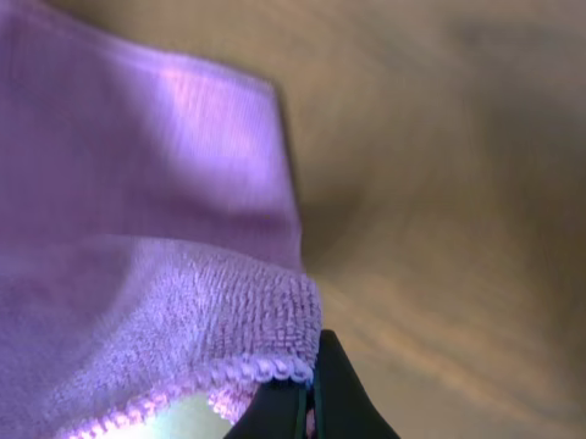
Camera distance of the spot at (x=556, y=410), in centimetres? Tell me briefly.
It's about 27.3 cm away.

The spot at (x=94, y=257) nearer to the lens than the spot at (x=325, y=182)?
yes

Tell me how far into the scene the spot at (x=557, y=395) sits, measured from the camera. Use centimetres. Tell me briefly.
Depth: 27.4 cm.

farther from camera: the spot at (x=92, y=253) than the spot at (x=286, y=373)?
yes

the camera and the spot at (x=51, y=83) less than 10 cm apart?
no

dist the spot at (x=92, y=253) to the spot at (x=557, y=395), in centimetres? Tell me briefly.
Estimated: 32.5 cm.

